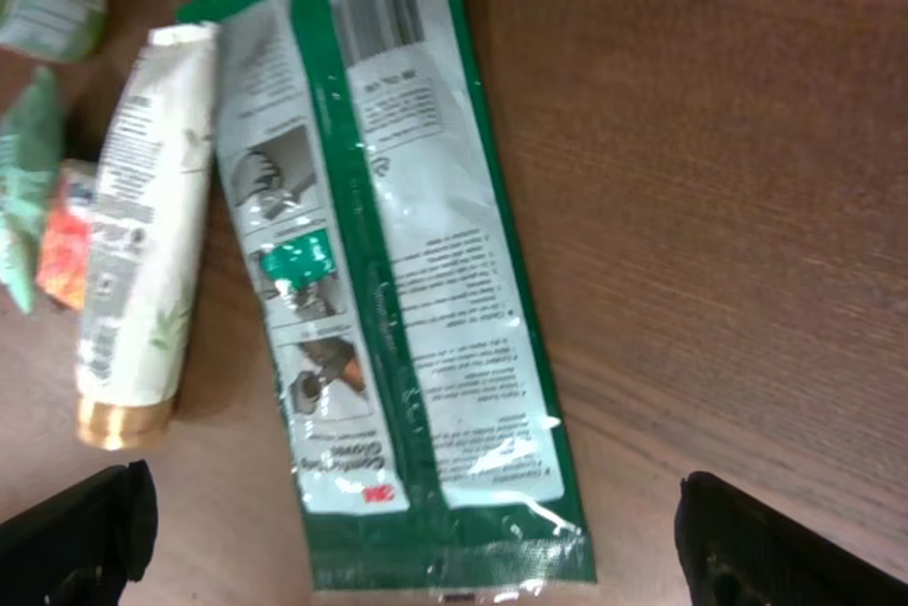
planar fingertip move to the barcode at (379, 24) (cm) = left 1, up 8
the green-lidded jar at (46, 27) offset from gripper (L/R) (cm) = left 19
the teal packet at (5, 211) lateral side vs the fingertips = left
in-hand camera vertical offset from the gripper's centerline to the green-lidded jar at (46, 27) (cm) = up 8
